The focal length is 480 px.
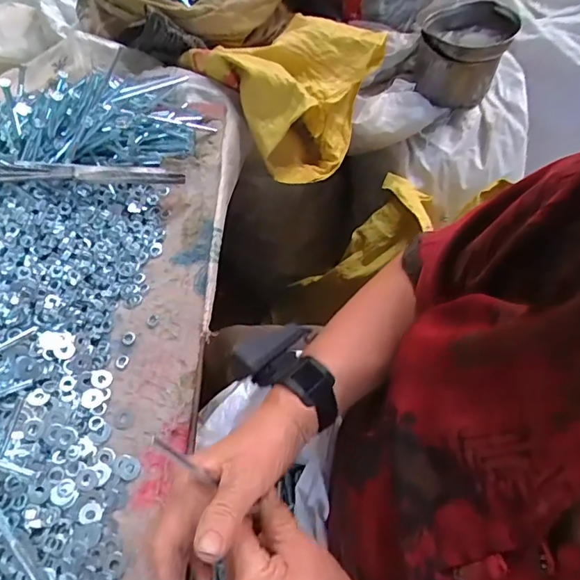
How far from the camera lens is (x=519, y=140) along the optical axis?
821 millimetres

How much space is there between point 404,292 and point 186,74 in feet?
1.490

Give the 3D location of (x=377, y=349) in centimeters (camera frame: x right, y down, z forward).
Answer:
(7.5, 5.1, 41.9)

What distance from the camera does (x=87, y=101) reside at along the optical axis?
21.10 inches

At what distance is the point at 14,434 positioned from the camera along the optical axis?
0.420m

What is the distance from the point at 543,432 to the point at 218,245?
383 millimetres

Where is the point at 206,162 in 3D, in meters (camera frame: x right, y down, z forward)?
(-0.103, -0.157, 0.588)

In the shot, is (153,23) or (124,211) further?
(153,23)

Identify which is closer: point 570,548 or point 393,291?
point 570,548

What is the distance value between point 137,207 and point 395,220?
41.3cm

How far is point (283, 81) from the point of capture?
23.92 inches

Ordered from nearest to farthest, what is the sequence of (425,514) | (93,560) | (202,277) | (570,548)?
(570,548), (425,514), (93,560), (202,277)

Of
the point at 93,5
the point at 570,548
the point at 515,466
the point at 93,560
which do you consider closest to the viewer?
the point at 570,548

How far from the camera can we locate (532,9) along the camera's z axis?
96.8 centimetres

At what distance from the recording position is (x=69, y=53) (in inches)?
26.83

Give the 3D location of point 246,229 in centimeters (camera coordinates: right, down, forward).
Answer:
(-8.6, -11.8, 94.1)

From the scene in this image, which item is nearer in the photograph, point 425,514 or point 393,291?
point 425,514

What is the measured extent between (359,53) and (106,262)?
0.473 m

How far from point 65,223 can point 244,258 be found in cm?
50.8

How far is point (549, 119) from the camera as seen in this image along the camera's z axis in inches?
39.55

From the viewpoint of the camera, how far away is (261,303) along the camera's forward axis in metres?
1.097

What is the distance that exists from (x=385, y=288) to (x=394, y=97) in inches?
19.39

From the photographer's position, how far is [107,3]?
70.7 centimetres
